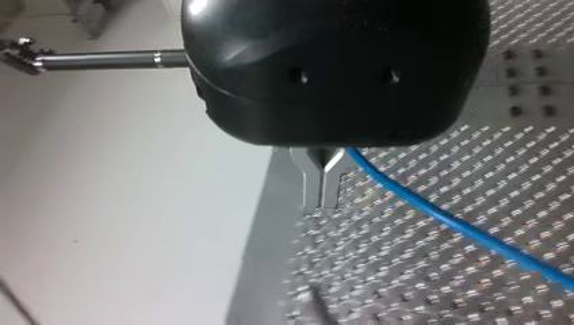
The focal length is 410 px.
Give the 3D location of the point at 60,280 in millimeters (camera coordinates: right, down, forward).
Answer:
(-699, 319, 1247)

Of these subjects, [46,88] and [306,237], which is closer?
[306,237]

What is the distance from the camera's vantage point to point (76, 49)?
2041 mm

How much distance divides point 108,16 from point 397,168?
2.213 m

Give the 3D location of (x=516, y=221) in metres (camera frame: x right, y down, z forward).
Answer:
(0.196, 0.040, 0.361)

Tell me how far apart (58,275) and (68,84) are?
986mm

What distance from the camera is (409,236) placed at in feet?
1.227

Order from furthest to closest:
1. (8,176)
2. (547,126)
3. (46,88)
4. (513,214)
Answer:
(46,88)
(8,176)
(547,126)
(513,214)

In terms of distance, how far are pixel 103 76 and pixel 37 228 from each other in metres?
0.765

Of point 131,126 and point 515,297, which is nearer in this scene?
point 515,297

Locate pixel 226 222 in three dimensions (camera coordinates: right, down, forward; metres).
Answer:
(-0.197, 0.144, 1.247)

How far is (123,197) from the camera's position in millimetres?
1399

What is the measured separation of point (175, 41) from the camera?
1901 millimetres

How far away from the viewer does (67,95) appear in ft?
5.957

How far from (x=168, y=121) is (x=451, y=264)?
55.01 inches

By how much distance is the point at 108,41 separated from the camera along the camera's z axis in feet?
6.643

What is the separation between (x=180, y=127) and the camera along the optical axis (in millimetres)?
1537

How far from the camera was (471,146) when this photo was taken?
1.366 ft

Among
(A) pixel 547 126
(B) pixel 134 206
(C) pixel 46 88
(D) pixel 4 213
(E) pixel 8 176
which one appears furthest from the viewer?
(C) pixel 46 88

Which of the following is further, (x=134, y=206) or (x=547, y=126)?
(x=134, y=206)

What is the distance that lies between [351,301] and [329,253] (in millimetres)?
48

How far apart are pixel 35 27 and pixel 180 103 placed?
4.262 ft

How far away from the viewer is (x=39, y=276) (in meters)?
1.271
